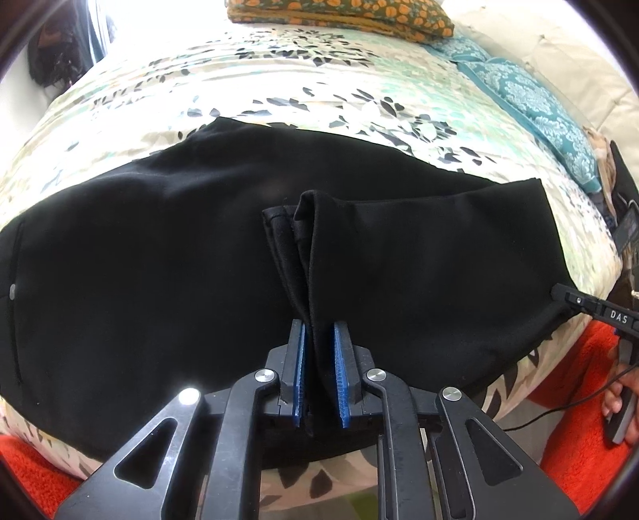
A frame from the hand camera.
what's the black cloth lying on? a floral bedspread
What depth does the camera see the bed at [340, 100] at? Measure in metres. About 0.285 m.
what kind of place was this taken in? it looks like a bedroom, with the camera looking down at a bed.
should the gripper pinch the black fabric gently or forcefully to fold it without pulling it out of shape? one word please gently
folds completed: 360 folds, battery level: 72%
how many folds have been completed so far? 360 folds have been completed so far.
